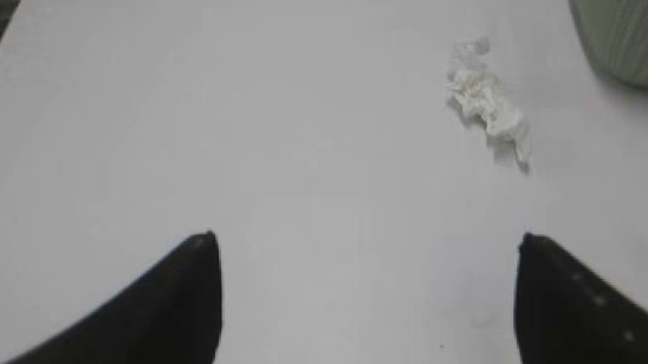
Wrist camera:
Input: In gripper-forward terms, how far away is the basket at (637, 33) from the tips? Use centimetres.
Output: 27.0cm
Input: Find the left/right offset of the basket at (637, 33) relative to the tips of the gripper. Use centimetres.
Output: right: 17.6cm
